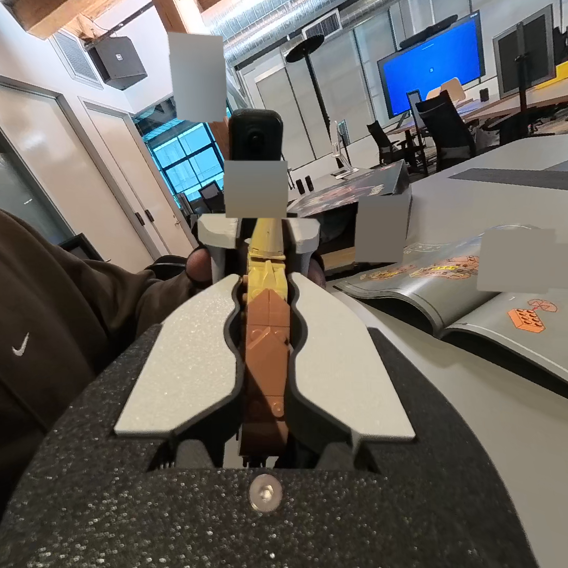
1. Given the point at (220,457) and the point at (18,153), return the one farther from the camera.
The point at (18,153).
2. How far is the point at (21,388) from the point at (386,85)?
Approximately 6.07 m.
3. In this picture, how far from the camera is the point at (130,91)?
Approximately 3.83 m.
4. The point at (386,85): more than 10 m from the lens or not?
Nope.
5. Please compare the point at (109,183) and the point at (21,388) and say which is nearer to the camera.
The point at (21,388).
6. Could you estimate how far the point at (402,170) is from the camera?
Approximately 0.55 m.
